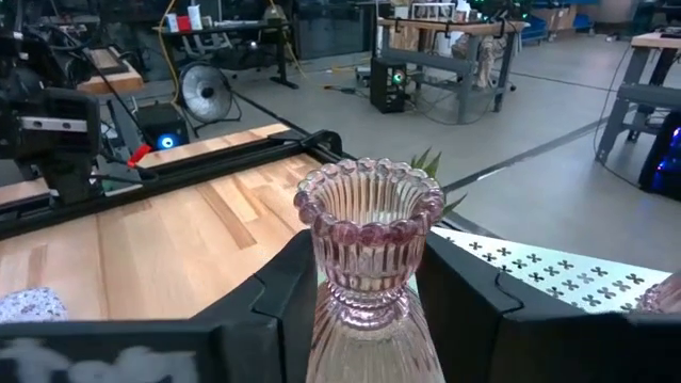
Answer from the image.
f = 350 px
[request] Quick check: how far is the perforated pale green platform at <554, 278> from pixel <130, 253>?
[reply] 0.44 m.
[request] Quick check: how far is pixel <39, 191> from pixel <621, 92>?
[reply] 2.85 m.
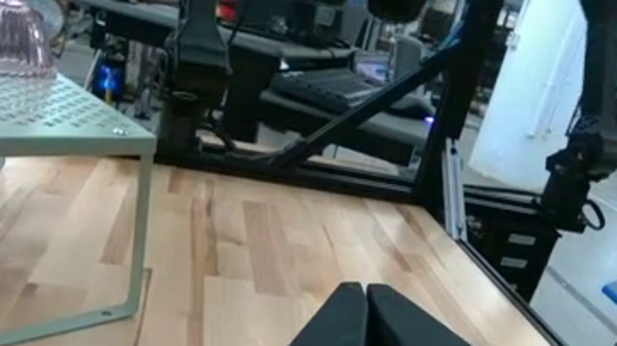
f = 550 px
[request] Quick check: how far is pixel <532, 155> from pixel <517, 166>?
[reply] 0.12 m.
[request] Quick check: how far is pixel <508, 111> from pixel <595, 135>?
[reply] 3.02 m.
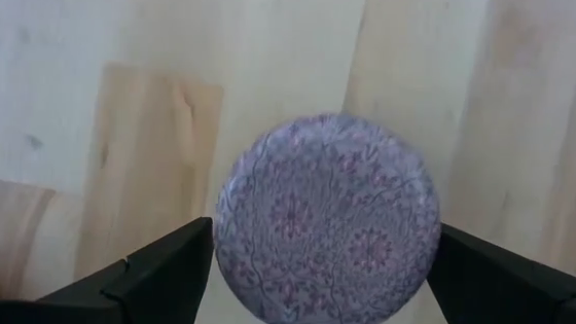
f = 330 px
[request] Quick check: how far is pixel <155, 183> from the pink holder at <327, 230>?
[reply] 0.07 m.
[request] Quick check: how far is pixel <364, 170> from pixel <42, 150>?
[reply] 0.11 m.
